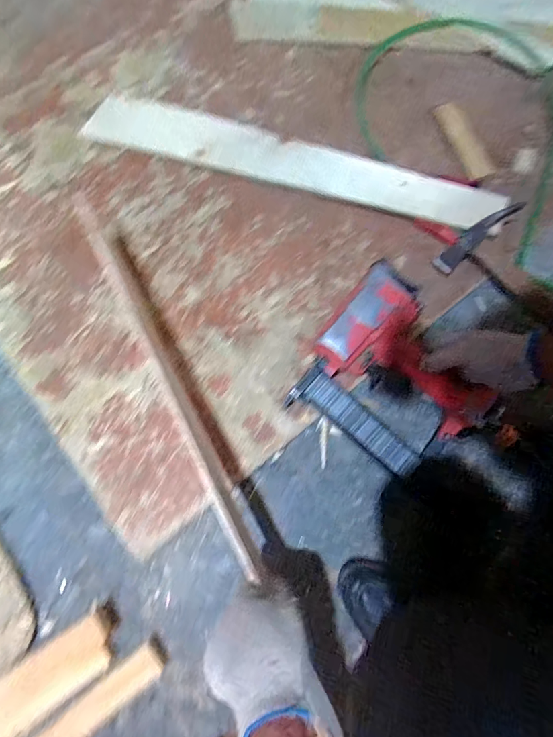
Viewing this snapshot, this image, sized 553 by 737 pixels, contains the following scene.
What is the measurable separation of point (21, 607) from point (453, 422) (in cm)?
61.3

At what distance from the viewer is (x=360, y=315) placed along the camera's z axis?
0.500 meters

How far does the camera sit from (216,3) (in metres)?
0.710

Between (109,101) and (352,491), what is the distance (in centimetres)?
80.8

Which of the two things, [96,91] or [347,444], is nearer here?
[347,444]

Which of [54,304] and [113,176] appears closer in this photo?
[54,304]

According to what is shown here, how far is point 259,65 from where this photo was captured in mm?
683

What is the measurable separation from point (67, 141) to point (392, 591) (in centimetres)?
87.2

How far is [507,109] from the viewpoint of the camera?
0.648 meters

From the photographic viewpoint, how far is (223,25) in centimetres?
72.5

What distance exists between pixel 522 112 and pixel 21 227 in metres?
0.875

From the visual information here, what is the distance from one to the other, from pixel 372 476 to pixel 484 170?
2.077ft

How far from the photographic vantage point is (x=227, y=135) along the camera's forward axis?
664 millimetres

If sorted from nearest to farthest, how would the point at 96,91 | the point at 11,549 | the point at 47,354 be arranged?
the point at 11,549 → the point at 47,354 → the point at 96,91

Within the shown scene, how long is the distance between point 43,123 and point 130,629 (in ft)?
2.672

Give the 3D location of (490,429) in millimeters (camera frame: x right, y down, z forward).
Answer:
(285, 81, 504)

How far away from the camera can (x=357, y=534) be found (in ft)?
1.703

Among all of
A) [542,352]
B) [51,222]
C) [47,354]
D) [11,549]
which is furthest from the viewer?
[51,222]

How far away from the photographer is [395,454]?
1.663 feet

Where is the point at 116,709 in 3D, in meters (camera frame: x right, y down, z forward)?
(-0.191, 0.406, 0.451)

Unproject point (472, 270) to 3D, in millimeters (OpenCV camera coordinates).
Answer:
(299, -149, 576)

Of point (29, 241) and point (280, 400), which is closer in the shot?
point (280, 400)

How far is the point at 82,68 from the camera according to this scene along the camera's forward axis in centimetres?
71.2
